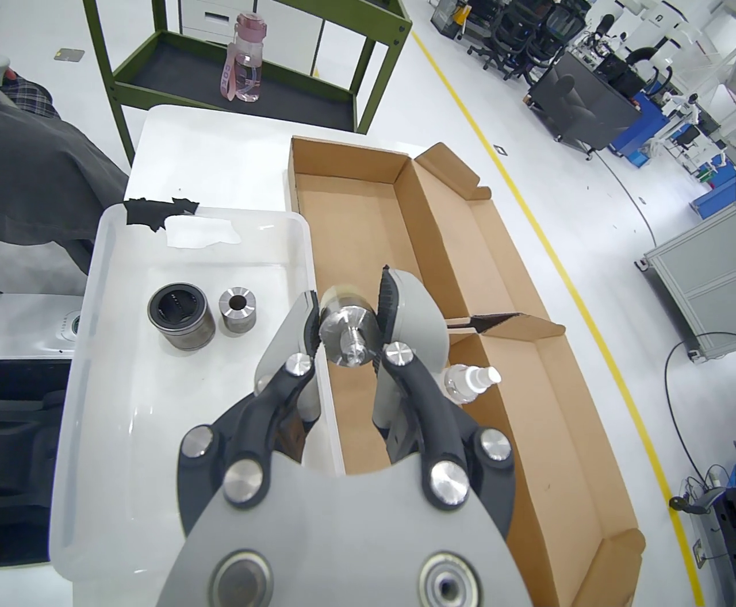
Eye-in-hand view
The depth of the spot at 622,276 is 2.01 m.
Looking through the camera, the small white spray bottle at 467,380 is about 0.27 m away.
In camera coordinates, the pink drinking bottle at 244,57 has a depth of 0.71 m.
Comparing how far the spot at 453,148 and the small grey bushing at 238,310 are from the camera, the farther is the spot at 453,148.
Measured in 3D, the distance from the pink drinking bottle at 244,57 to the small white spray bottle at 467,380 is 0.95 m.
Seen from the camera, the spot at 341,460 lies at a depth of 0.22 m.
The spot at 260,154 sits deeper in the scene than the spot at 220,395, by 0.17 m.
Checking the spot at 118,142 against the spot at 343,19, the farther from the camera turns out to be the spot at 118,142.
